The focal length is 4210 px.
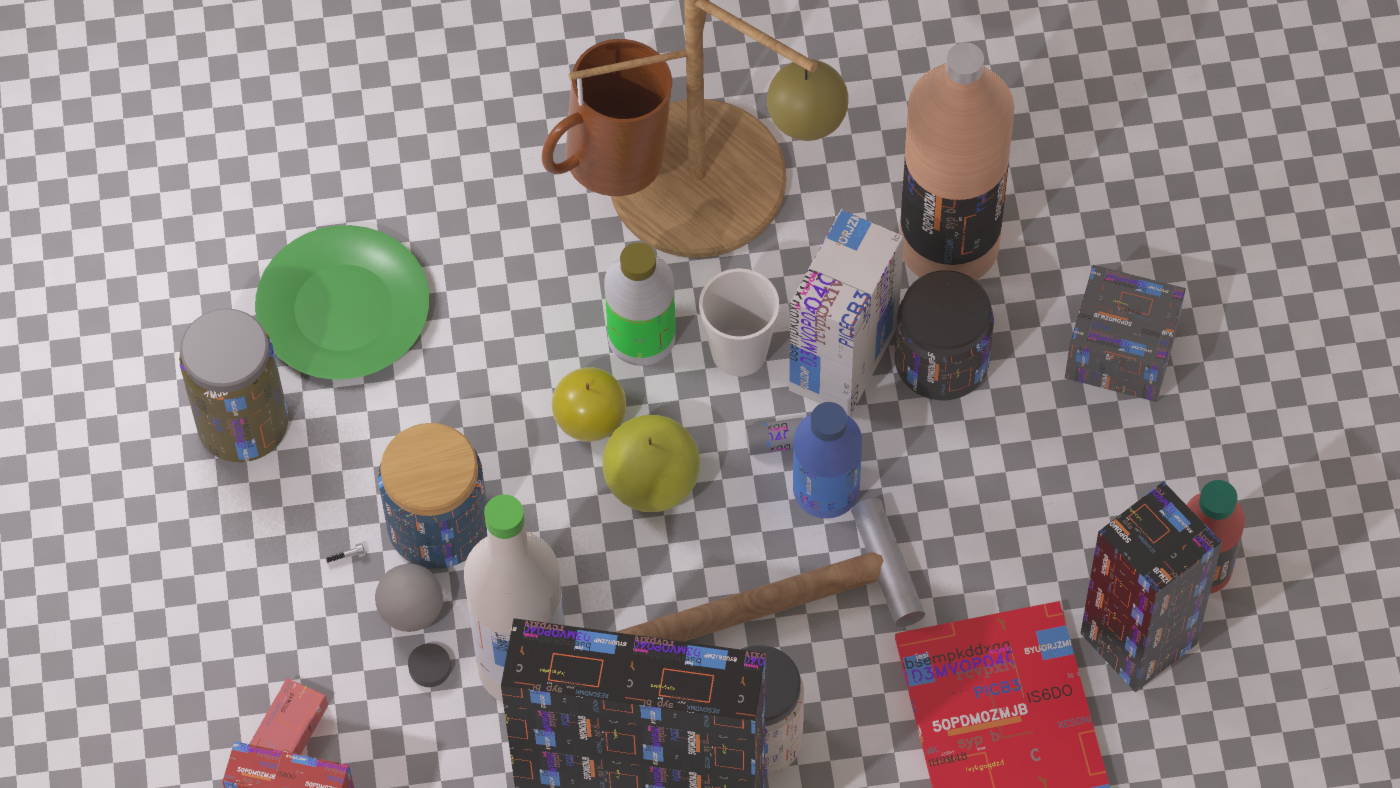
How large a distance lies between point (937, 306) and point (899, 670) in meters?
0.309

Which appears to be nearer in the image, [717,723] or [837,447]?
[717,723]

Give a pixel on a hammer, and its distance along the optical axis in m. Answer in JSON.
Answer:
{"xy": [807, 587], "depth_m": 3.514}

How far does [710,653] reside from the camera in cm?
319.3

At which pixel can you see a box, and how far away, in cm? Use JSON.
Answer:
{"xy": [1149, 586], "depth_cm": 331.6}

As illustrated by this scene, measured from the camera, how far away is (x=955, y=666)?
3.495 metres

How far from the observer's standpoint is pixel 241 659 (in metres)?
3.518

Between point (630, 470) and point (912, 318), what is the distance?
27.0cm

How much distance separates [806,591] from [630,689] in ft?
1.203

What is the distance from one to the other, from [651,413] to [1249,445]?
512 mm

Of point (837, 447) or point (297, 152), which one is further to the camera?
point (297, 152)

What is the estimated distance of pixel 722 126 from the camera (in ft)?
12.224

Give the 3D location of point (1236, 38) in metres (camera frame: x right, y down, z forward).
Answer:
(0.481, -0.319, 3.777)

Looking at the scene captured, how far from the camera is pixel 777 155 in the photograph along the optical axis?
371.2cm

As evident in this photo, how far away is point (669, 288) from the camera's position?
3554 mm

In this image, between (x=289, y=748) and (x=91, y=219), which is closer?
(x=289, y=748)

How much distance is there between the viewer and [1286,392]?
361.8 cm

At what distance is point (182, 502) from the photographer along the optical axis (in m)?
3.583

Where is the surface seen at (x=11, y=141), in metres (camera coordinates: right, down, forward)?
(-0.612, -0.224, 3.743)
